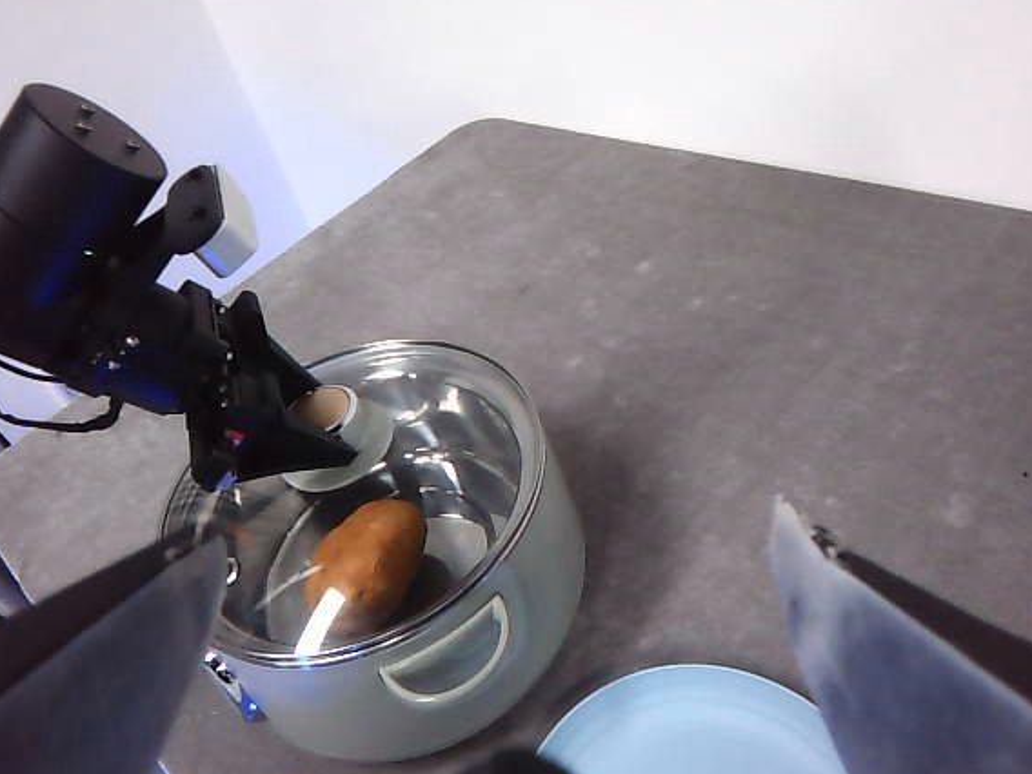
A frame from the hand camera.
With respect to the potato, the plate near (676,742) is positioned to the right in the frame.
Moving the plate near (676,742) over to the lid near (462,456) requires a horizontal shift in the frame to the left.
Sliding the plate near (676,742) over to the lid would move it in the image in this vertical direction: up.
